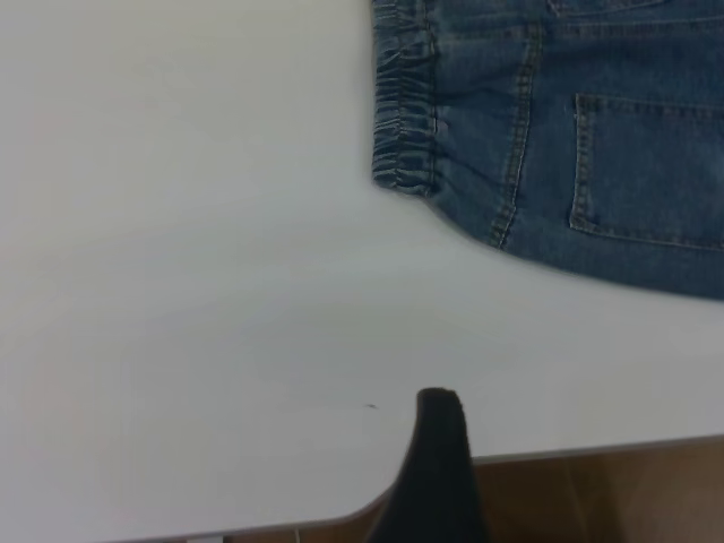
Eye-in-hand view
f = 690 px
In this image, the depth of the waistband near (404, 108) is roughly 47.8 cm.
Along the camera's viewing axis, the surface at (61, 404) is 40.3 cm out.
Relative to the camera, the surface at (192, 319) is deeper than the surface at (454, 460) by 33.2 cm.
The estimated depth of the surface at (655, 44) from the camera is 49.4 cm.
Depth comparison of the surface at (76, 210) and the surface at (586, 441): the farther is the surface at (76, 210).
